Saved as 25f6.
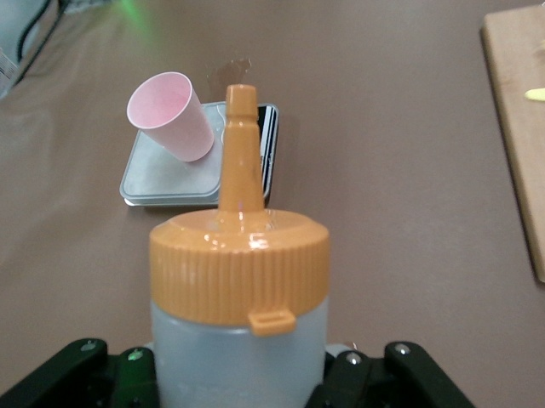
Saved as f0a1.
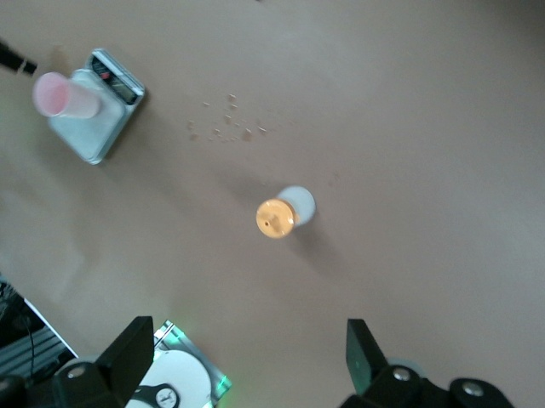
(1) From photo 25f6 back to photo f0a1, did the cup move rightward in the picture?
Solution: No.
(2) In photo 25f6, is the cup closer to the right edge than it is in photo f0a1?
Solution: Yes.
